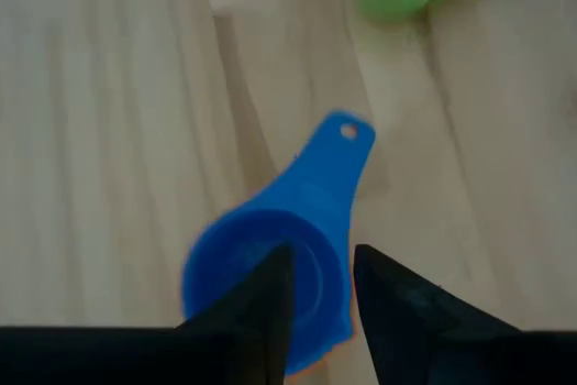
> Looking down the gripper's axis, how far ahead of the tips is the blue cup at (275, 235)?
Approx. 6.6 cm.
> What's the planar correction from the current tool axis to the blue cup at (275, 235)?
2.2 cm left / 2.2 cm down.
